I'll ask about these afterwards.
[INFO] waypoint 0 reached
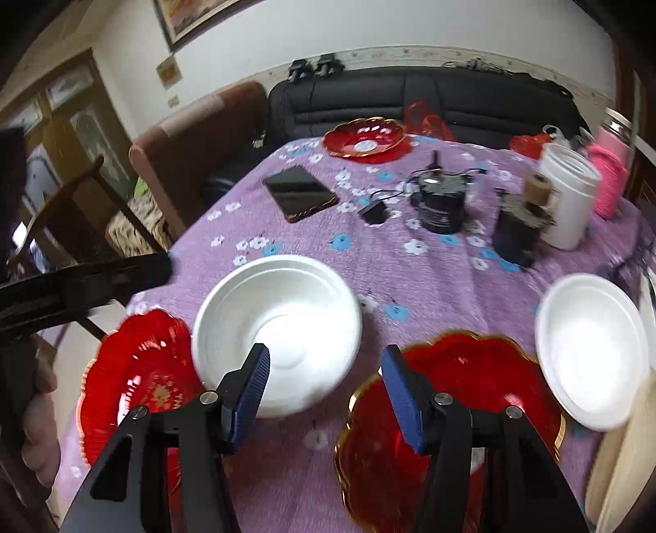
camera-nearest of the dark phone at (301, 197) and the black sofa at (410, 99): The dark phone.
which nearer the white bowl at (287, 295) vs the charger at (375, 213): The white bowl.
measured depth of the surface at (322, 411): 0.172 metres.
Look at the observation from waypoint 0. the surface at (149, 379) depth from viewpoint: 0.209 metres.
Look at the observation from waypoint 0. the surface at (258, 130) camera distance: 1.324 metres.
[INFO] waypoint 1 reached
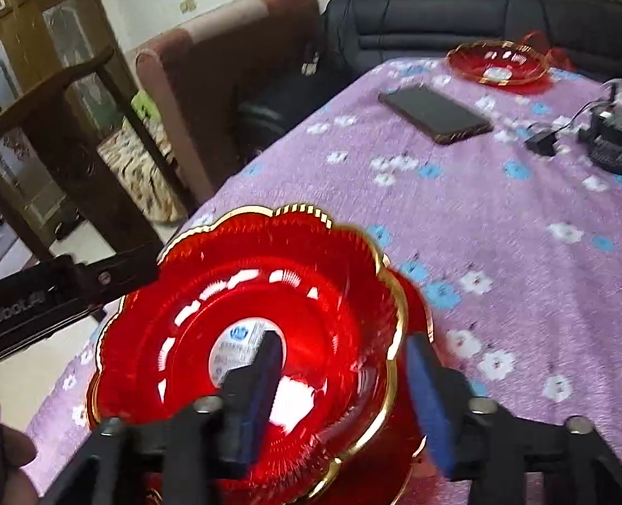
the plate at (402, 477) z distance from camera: 0.097 metres.
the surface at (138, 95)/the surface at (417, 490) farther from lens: The surface at (138, 95).
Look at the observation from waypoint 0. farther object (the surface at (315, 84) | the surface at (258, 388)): The surface at (315, 84).
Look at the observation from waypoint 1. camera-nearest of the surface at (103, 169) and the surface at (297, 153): The surface at (297, 153).
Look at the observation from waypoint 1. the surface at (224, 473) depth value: 0.063 metres.
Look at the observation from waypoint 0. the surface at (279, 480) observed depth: 0.143 metres.
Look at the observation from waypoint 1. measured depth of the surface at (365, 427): 0.097 metres.
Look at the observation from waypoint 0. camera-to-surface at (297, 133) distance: 1.226 metres.
